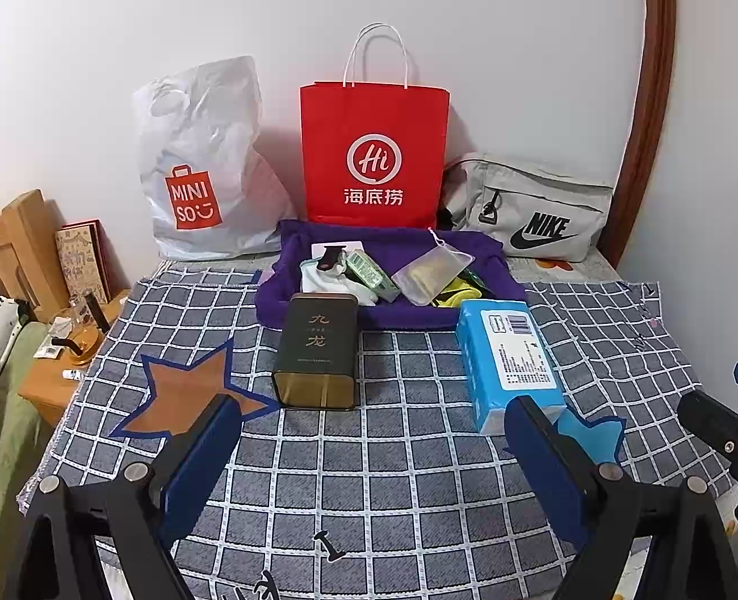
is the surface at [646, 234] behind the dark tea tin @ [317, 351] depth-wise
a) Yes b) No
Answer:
a
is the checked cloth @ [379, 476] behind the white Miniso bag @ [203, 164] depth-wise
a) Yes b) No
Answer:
b
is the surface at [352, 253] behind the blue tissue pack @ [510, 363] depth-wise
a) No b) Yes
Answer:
b
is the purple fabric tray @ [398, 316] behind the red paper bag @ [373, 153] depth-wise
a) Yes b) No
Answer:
b
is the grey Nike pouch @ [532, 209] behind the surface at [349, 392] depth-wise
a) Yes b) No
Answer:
a
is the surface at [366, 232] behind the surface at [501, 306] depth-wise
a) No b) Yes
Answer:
b
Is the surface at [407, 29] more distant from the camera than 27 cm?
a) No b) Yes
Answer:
b
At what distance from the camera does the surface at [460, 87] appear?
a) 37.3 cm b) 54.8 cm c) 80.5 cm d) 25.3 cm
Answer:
b
